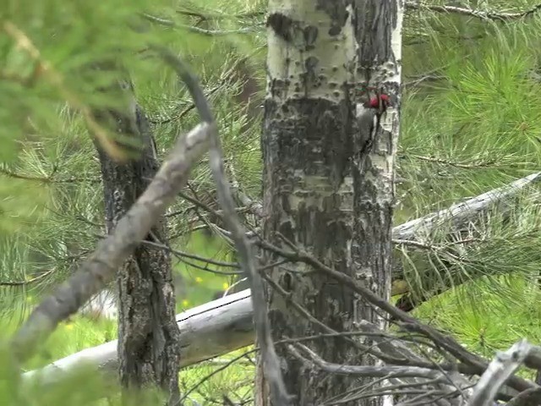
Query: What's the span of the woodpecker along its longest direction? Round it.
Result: Around 0.2 m
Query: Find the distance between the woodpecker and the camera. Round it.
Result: Around 3.5 m
